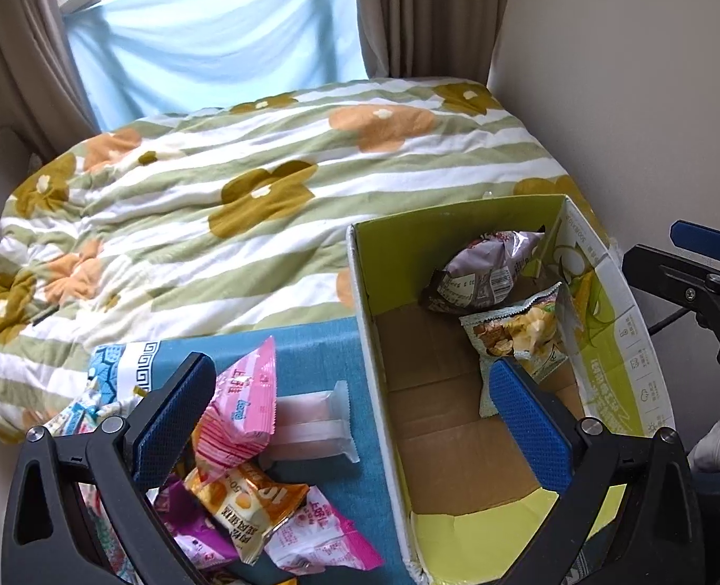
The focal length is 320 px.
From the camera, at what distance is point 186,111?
113.5cm

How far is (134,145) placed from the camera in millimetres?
919

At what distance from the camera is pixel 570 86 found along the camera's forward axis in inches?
28.21

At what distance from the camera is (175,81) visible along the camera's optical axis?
1.01m

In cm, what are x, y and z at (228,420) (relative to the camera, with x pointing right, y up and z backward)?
(-11.0, -11.1, -24.3)

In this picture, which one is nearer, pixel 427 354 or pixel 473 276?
pixel 473 276

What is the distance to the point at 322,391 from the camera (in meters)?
0.33

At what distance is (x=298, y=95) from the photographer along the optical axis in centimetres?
103.7

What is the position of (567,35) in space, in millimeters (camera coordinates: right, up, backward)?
(674, 791, -614)

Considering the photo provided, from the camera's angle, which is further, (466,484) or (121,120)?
(121,120)

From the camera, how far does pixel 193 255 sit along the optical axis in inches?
27.61

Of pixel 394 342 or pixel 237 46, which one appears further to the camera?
pixel 237 46

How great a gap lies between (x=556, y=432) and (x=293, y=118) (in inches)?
40.51

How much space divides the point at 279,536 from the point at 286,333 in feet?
0.82

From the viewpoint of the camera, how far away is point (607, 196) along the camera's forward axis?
0.73m

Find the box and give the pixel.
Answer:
(381, 390)

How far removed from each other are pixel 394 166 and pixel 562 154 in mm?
627

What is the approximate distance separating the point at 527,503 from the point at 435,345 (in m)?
0.22
